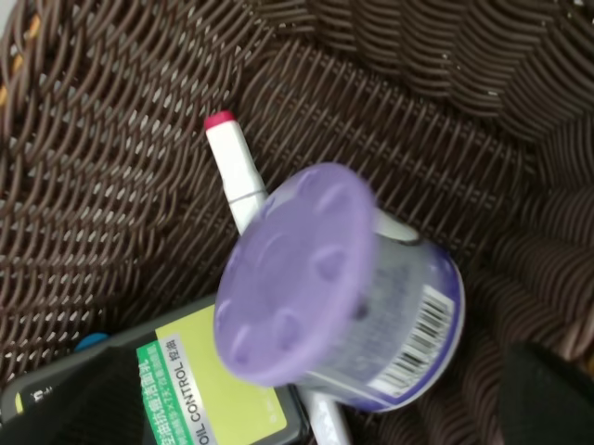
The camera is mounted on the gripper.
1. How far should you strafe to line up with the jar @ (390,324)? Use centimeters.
1.9 cm to the right
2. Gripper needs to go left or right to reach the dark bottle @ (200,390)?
Left
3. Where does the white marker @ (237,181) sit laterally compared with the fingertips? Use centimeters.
2.8 cm to the left
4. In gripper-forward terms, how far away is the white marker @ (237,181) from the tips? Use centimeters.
10.5 cm
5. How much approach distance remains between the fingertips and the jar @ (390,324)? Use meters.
0.017 m
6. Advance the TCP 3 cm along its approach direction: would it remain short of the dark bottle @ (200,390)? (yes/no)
Yes
